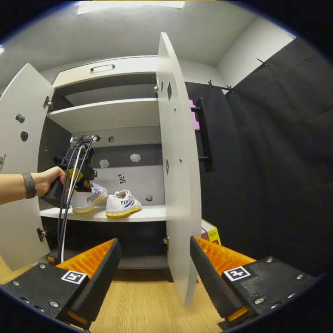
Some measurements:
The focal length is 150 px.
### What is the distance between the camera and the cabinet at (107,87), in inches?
22.7 inches

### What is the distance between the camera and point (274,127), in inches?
27.3 inches

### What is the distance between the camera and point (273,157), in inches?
27.9 inches

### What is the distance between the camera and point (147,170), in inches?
28.6 inches

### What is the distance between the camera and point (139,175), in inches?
28.3 inches

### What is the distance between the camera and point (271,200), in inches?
27.4 inches

